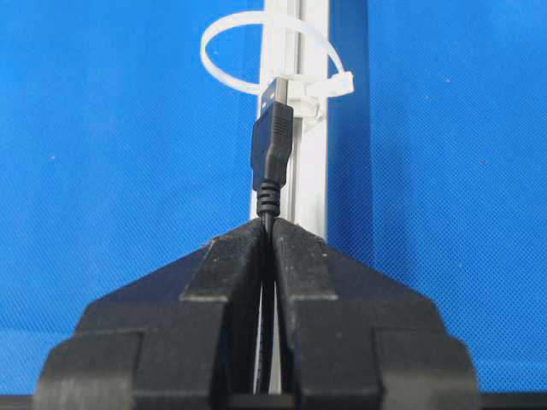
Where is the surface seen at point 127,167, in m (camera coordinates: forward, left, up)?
(0.250, 0.064, 0.020)

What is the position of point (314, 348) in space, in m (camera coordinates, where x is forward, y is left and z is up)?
(0.070, -0.006, -0.017)

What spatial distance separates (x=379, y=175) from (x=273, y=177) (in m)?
0.101

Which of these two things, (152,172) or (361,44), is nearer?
(152,172)

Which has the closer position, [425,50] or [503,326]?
[503,326]

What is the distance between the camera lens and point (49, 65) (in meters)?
0.272

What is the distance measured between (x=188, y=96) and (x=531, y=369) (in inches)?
7.47

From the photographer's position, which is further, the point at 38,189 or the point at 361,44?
the point at 361,44

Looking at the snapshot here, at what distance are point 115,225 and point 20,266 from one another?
0.138ft

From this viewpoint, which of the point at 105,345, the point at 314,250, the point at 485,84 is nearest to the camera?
the point at 105,345

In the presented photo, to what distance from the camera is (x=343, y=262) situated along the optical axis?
0.105 m

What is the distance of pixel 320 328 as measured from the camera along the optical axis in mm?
74

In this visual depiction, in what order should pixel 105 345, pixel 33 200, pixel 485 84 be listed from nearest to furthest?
pixel 105 345
pixel 33 200
pixel 485 84

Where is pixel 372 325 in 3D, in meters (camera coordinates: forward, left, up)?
(0.075, -0.014, -0.015)

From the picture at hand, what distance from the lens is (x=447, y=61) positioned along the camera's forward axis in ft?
0.903

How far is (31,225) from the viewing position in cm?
23.8

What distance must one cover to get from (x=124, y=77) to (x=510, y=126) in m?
0.186

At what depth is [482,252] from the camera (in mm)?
236

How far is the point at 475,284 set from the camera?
0.230 metres

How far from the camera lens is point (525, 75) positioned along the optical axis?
0.272 m

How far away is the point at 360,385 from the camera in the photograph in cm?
6.5

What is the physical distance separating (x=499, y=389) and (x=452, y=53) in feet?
0.527

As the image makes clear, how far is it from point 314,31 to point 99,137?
0.118 m
